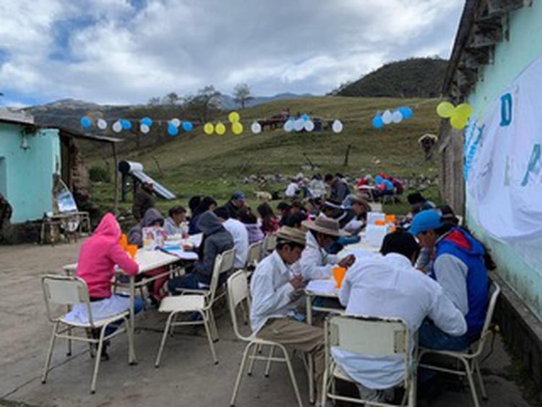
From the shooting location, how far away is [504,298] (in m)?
4.77

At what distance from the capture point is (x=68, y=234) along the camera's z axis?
11883 mm

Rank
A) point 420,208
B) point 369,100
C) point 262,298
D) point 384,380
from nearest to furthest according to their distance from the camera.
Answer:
1. point 384,380
2. point 262,298
3. point 420,208
4. point 369,100

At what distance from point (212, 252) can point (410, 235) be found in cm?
234

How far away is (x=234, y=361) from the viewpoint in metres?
4.25

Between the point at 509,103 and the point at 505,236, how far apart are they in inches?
50.5

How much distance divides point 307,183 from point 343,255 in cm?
1687

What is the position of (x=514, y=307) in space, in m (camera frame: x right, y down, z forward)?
(2.25, 0.96, 4.39)

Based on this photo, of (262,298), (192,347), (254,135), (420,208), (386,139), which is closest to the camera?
(262,298)

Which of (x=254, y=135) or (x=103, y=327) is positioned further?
(x=254, y=135)

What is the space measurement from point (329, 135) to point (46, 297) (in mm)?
37694

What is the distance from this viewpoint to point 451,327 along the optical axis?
2779 mm

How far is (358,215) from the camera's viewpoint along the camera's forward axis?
7.31 m

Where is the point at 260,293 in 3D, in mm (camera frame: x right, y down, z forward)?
(-75, 650, 3424)

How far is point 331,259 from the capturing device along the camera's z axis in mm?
4375

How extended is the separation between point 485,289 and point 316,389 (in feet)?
4.44

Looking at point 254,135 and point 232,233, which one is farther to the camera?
point 254,135

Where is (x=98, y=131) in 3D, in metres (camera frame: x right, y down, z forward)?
(-14.77, -6.19, 40.75)

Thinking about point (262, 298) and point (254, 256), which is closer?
point (262, 298)

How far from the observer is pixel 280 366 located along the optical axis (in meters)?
4.14

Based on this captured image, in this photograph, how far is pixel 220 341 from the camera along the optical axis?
4.73m

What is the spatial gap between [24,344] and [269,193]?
679 inches

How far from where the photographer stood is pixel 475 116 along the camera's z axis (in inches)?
257
